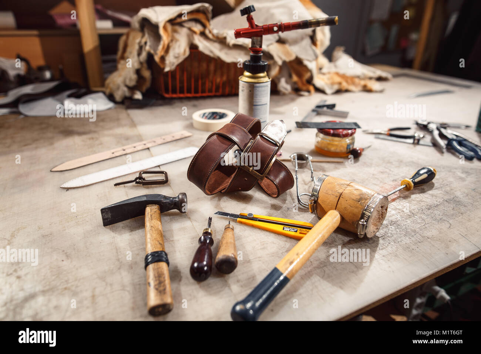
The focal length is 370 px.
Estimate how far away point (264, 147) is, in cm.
60.7
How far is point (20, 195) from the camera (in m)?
0.646
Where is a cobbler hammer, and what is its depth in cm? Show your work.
Position in the image: (152, 242)
Opposite edges: (142, 196), (163, 313)
Apparent size = √((163 - 142)² + (313 - 196)²) = 119 px
True size ≈ 16.6 cm
Depth = focal length · true size / apparent size = 370 · 16.6 / 119 = 51.6 cm
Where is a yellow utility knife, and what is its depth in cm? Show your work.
Position in the image: (272, 224)
Opposite edges: (214, 213), (308, 230)
Apparent size = √((308 - 214)² + (230 - 213)²) = 96 px
True size ≈ 14.9 cm
Depth = focal length · true size / apparent size = 370 · 14.9 / 96 = 57.4 cm
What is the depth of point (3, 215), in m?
0.593
